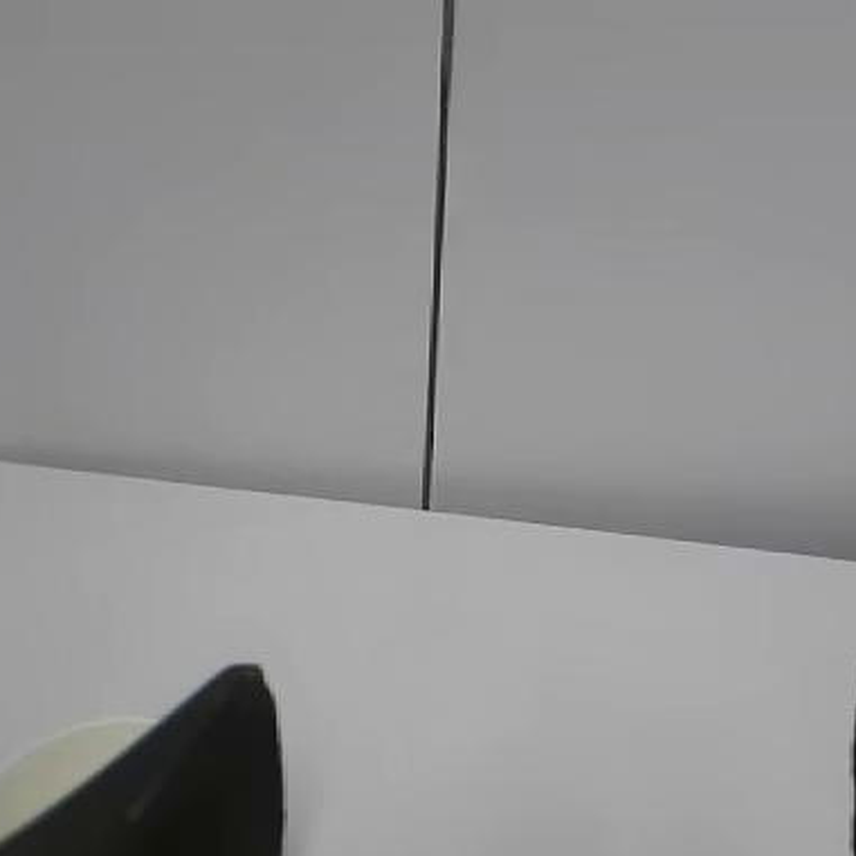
What movement along the gripper's own three axes takes its tips to the cup located at column 46, row 773? Use a full sentence.
Relative to the gripper's fingertips, the cup located at column 46, row 773 is positioned 14.8 centimetres left, 13.2 centimetres down and 16.4 centimetres forward.

